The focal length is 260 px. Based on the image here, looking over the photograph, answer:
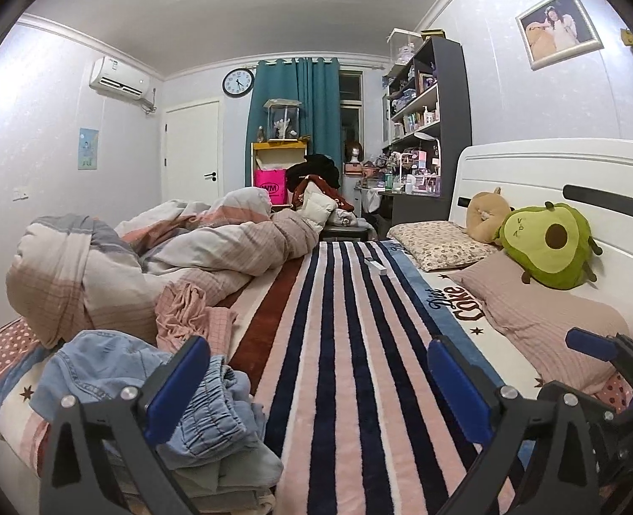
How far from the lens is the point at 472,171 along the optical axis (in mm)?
1248

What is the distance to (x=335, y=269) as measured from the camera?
102.7 centimetres

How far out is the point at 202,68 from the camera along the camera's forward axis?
8.225 ft

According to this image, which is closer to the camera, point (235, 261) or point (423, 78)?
point (235, 261)

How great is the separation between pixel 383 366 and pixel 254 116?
301.8 cm

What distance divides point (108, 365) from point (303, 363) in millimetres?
360

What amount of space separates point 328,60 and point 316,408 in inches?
133.63

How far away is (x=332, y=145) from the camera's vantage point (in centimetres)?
277.8

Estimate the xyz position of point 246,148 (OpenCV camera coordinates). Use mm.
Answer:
(-840, -1301, 2814)

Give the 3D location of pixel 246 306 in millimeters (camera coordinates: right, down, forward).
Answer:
(-200, 138, 711)

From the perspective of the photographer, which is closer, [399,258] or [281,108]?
[399,258]

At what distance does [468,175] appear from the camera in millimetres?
1296

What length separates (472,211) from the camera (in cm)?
113.1

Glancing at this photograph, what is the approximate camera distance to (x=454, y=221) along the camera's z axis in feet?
4.77

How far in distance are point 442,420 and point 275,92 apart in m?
3.26

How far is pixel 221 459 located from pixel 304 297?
1.997 ft

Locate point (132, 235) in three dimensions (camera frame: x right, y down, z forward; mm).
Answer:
(-524, -65, 598)

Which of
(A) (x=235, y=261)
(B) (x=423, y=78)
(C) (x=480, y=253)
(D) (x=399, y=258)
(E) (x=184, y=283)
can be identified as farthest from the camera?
(B) (x=423, y=78)

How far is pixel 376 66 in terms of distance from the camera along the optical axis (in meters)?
2.54

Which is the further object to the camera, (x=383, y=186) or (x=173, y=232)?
(x=383, y=186)

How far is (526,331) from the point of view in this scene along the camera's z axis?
1.438 ft

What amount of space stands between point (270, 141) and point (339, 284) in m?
2.27

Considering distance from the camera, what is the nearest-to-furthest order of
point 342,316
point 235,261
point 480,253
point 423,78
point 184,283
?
point 184,283, point 342,316, point 235,261, point 480,253, point 423,78
